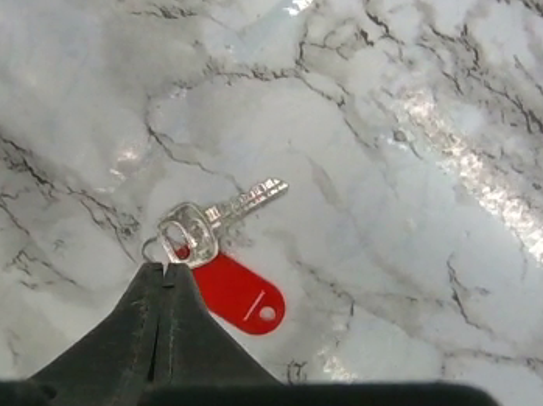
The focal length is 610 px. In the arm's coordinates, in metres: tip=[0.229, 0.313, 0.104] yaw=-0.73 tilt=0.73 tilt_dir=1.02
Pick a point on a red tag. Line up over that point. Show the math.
Red tag: at (237, 293)
Spot straight below the gripper: (212, 211)
Gap right in the picture ≈ 0.009 m
Gap up in the picture ≈ -0.032 m
Picture right, in the arm's axes = (cos(yaw), sin(yaw)) = (cos(-0.73), sin(-0.73)) = (0.745, -0.667)
Picture up, in the arm's axes = (-sin(yaw), cos(yaw)) = (0.667, 0.745)
Move = gap right × picture right + gap up × picture up = 0.009 × (0.745, -0.667) + (-0.032) × (0.667, 0.745) = (-0.015, -0.030) m
Goal = tip + move = (0.229, 0.313) + (-0.015, -0.030) = (0.214, 0.283) m
Distance to move = √((-0.015)² + (-0.030)²) = 0.034 m
Lined up to begin with (within 0.02 m)? 0.034 ≥ 0.02, so no
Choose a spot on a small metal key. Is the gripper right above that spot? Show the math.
Small metal key: at (192, 227)
Spot straight below the gripper: (212, 211)
Gap right in the picture ≈ -0.009 m
Gap up in the picture ≈ -0.007 m
Picture right, in the arm's axes = (cos(yaw), sin(yaw)) = (cos(-0.73), sin(-0.73)) = (0.745, -0.667)
Picture up, in the arm's axes = (-sin(yaw), cos(yaw)) = (0.667, 0.745)
Move = gap right × picture right + gap up × picture up = -0.009 × (0.745, -0.667) + (-0.007) × (0.667, 0.745) = (-0.011, 0.001) m
Goal = tip + move = (0.229, 0.313) + (-0.011, 0.001) = (0.218, 0.314) m
Distance to move = √((-0.011)² + 0.001²) = 0.011 m
Lined up (within 0.02 m)? 0.011 < 0.02, so yes
